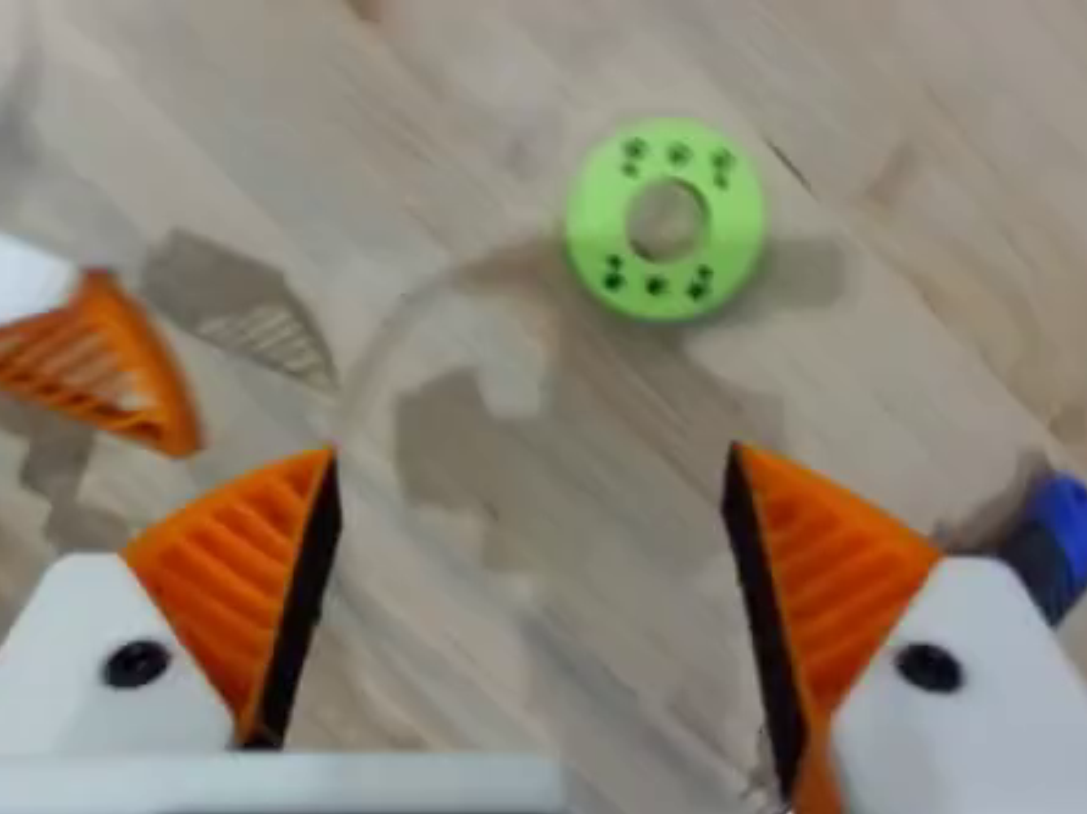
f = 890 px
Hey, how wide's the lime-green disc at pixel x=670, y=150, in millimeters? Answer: Probably around 86 mm.
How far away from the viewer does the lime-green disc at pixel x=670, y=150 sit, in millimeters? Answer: It's about 387 mm away.
